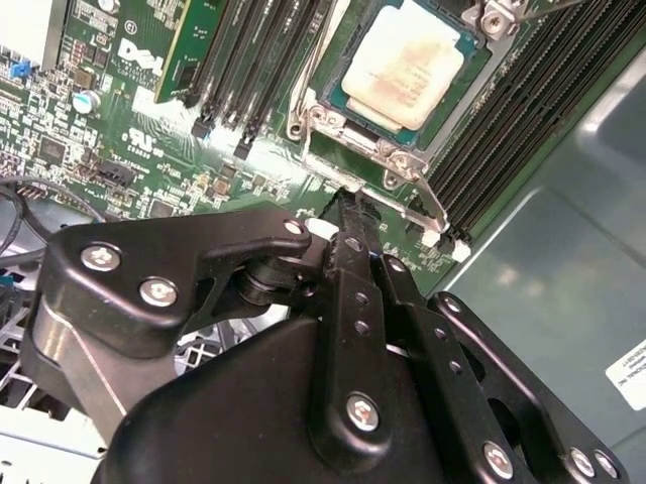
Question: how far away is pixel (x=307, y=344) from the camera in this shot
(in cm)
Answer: 8.0

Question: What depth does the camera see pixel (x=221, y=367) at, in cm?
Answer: 6.6

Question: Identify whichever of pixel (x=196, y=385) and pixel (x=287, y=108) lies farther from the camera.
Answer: pixel (x=287, y=108)

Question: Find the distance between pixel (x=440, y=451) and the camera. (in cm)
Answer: 7.0

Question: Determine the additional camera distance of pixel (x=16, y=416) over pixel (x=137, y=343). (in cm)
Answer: 11.9

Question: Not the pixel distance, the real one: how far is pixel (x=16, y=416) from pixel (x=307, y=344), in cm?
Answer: 18.5

